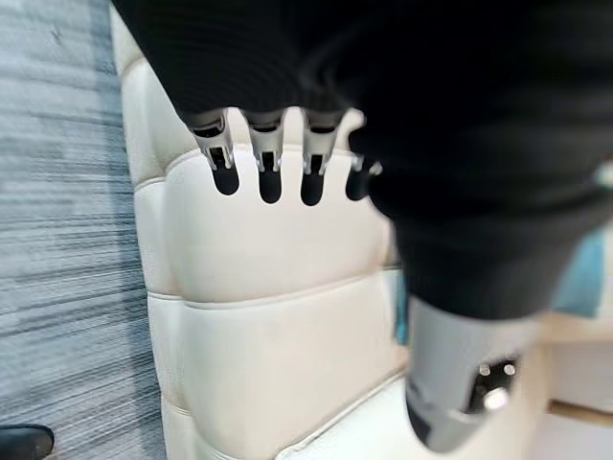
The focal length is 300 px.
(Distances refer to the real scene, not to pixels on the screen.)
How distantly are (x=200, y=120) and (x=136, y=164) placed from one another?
457mm

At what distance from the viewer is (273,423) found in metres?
0.376

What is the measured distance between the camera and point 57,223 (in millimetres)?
532

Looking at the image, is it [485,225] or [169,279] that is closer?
[485,225]

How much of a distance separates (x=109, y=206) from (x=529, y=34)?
69.1 centimetres

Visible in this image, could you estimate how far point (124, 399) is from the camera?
59.3cm

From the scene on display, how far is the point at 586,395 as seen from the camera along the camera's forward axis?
2.881 feet

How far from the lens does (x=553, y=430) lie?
921 mm

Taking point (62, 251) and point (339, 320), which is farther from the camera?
point (62, 251)

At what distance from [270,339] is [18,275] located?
17.98 inches

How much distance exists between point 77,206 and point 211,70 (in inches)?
24.86

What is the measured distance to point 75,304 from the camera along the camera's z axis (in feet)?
1.786

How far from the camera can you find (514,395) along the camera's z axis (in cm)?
66.4

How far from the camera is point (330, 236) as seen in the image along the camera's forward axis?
42.6cm

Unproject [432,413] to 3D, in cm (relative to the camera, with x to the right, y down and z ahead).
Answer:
(2.9, 4.1, 7.4)

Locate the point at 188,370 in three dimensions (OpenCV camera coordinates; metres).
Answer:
(-0.181, 0.179, 0.439)

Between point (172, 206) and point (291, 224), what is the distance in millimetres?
163

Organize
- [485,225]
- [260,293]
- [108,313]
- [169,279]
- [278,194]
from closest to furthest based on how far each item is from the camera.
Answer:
[485,225], [278,194], [260,293], [169,279], [108,313]

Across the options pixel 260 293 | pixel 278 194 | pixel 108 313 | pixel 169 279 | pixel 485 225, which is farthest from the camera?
pixel 108 313

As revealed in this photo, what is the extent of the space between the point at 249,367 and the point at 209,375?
0.067 metres

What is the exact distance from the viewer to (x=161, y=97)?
38.8 centimetres

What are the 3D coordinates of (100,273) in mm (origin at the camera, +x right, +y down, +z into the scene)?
(-402, 49, 571)

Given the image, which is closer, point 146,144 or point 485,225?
point 485,225
